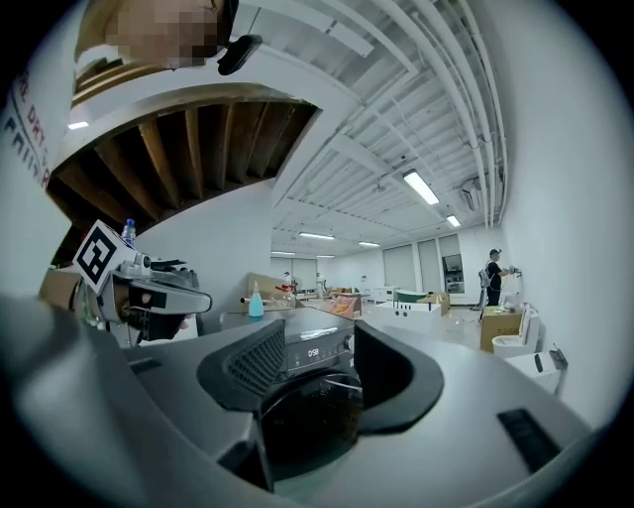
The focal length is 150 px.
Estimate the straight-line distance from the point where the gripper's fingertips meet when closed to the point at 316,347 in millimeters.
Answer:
483

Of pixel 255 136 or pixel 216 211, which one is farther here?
pixel 216 211

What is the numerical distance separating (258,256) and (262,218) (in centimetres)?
52.8

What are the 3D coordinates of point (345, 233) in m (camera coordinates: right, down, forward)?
(0.925, -0.533, 4.899)

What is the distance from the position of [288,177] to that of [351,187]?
1186mm

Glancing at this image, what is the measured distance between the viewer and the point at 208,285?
4.782 feet

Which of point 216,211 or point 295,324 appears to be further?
point 216,211

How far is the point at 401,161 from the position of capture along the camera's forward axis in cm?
177.2

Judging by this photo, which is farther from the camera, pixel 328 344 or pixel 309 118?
pixel 309 118

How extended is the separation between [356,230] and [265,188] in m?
3.408

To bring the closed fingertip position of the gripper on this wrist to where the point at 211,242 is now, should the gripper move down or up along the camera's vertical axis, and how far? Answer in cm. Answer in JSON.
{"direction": "up", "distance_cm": 13.5}

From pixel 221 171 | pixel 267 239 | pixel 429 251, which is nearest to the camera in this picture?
pixel 221 171

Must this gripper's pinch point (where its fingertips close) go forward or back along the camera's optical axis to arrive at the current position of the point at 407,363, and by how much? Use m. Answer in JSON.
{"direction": "back", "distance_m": 0.053}

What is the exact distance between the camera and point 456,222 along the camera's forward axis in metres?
3.116

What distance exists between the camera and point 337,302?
3640mm

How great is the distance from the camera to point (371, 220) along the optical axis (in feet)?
13.018

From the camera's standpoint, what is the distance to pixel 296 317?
0.790 metres

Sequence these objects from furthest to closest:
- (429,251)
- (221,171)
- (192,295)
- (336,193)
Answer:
1. (429,251)
2. (336,193)
3. (221,171)
4. (192,295)

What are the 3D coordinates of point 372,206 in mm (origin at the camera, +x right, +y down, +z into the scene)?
(1269, -978, 3237)

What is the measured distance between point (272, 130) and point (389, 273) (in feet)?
17.412

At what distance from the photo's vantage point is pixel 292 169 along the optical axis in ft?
5.618

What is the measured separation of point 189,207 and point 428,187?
3090 millimetres

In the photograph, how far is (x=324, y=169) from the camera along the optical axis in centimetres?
205.6

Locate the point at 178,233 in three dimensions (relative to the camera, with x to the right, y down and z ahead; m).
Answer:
(-1.525, -0.176, 1.300)

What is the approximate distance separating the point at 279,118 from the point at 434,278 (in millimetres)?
6021

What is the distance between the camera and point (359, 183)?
7.832 ft

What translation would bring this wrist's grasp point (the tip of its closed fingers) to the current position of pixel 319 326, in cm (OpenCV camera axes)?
(1.6, 28.6, 50.8)
